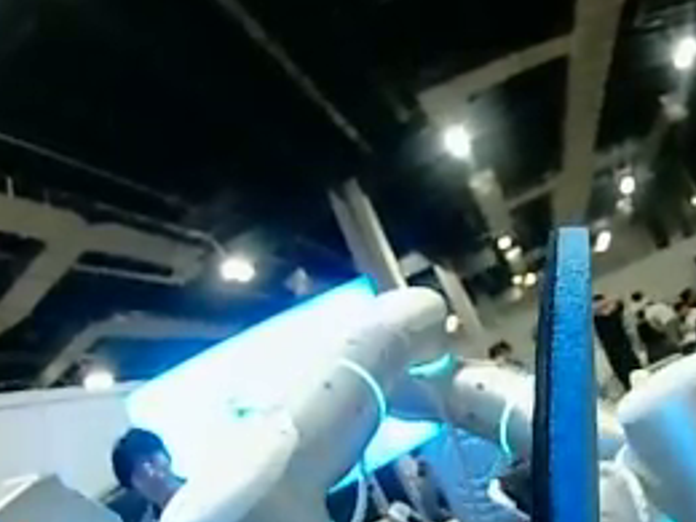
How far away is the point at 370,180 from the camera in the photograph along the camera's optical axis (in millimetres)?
6392

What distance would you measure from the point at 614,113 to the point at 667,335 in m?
2.914

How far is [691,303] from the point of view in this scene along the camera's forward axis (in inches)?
213.14

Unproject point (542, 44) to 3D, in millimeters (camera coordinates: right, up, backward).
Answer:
(1741, 2280, -5273)

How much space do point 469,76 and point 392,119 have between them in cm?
87.9

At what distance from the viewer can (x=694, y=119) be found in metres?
6.198

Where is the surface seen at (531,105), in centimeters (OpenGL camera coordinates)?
(190.3, 179.5, -598.7)

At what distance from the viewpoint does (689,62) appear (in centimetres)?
572.9

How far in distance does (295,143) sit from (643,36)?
12.455ft

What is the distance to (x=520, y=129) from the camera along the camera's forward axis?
6269 millimetres

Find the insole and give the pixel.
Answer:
(568,515)

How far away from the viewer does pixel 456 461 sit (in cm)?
318.0

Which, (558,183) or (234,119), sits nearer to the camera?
(234,119)

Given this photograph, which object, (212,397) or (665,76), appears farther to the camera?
(665,76)

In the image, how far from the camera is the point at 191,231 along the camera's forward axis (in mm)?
6112

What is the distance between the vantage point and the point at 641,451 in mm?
328

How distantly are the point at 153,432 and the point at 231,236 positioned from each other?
4624mm

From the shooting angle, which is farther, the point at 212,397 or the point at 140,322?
the point at 140,322
